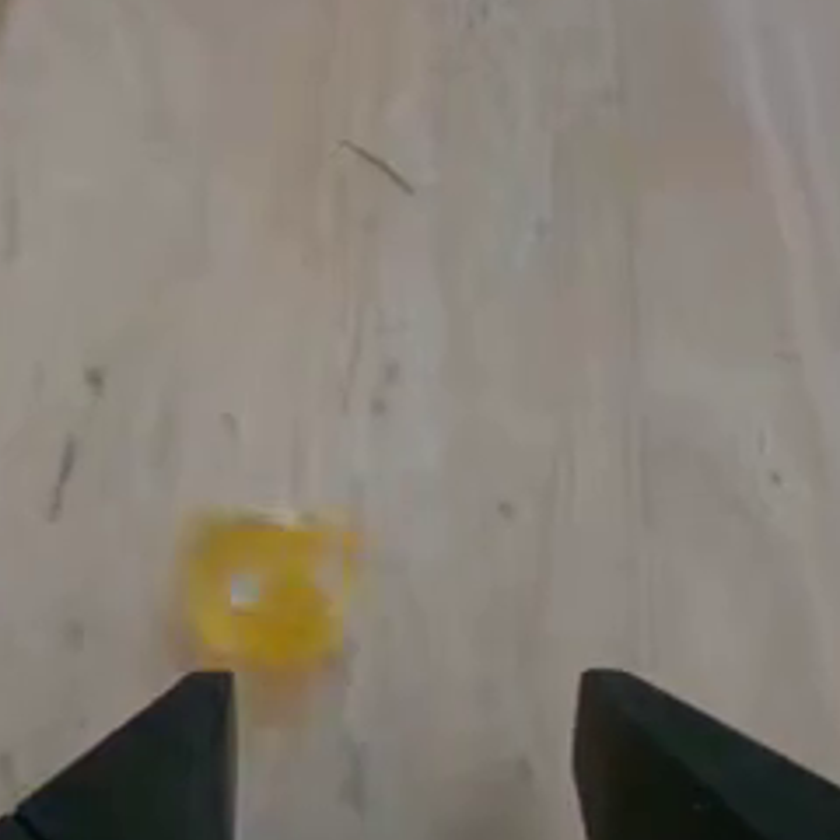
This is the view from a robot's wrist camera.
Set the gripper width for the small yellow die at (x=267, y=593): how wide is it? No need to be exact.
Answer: 2cm
